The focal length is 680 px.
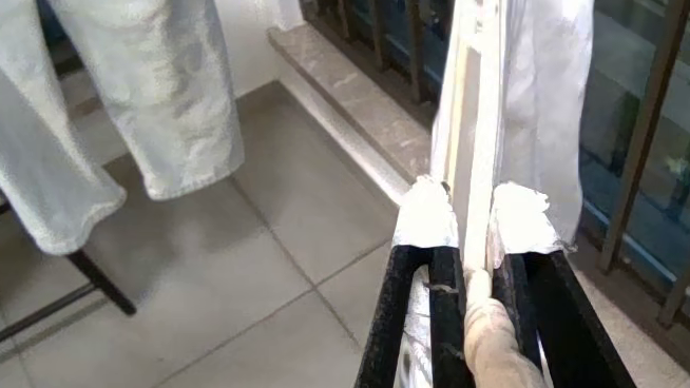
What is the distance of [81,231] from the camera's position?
1157 mm

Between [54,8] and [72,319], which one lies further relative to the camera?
[72,319]

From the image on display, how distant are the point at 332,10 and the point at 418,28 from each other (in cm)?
37.9

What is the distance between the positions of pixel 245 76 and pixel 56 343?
2.468ft

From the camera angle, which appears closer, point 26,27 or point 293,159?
point 26,27

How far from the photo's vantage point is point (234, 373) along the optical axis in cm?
138.2

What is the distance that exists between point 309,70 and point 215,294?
0.528 meters

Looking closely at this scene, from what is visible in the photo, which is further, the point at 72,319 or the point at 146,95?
the point at 72,319

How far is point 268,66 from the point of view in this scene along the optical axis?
174.1cm

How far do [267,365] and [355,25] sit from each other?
2.405 feet

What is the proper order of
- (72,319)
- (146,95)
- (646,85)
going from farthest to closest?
(72,319) → (146,95) → (646,85)

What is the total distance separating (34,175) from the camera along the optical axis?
1056mm

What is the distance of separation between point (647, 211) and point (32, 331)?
4.301 feet

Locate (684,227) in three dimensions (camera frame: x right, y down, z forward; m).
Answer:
(0.454, 0.044, 0.866)

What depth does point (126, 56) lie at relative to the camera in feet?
3.285

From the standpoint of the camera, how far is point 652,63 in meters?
0.756

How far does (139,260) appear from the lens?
1.613m

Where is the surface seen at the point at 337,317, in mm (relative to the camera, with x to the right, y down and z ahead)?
(-13, 254, 1393)

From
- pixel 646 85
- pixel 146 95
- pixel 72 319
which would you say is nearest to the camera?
pixel 646 85

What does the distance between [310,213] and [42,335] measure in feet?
2.107

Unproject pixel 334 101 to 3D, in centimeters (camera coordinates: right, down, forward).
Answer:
(-1.6, -18.9, 142.8)

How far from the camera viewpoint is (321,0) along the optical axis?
1.569 metres

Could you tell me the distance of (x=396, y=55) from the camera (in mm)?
1382
